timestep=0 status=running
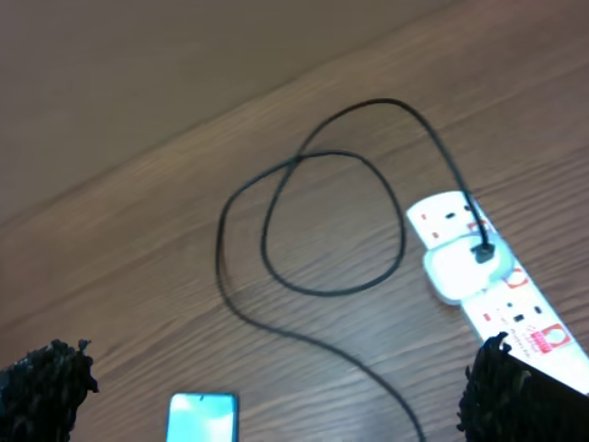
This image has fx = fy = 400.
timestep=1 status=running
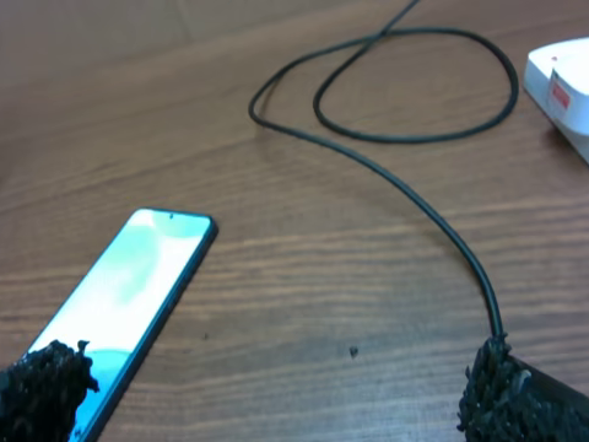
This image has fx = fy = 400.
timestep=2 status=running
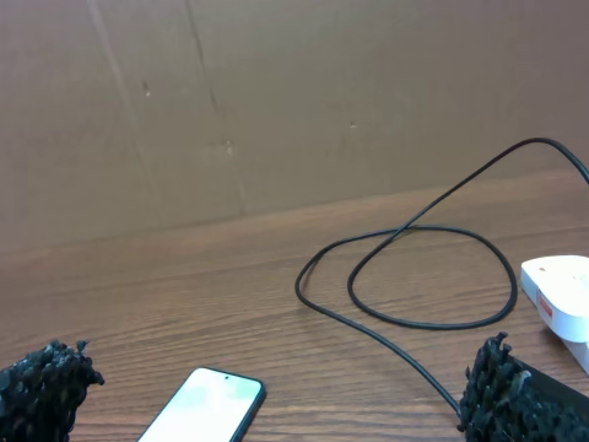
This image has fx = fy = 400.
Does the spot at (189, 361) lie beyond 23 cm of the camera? Yes
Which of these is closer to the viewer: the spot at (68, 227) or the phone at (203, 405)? The phone at (203, 405)
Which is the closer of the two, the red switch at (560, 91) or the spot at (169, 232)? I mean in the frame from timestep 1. The red switch at (560, 91)
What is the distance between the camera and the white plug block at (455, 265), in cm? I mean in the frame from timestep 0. 34.5 cm
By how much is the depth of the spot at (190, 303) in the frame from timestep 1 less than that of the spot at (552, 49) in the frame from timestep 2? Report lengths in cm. 28.2 cm
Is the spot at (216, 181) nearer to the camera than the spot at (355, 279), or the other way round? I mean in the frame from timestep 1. The spot at (355, 279)
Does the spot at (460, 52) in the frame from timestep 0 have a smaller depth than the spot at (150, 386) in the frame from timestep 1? No
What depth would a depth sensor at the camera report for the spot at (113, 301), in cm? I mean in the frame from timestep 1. 24.4 cm
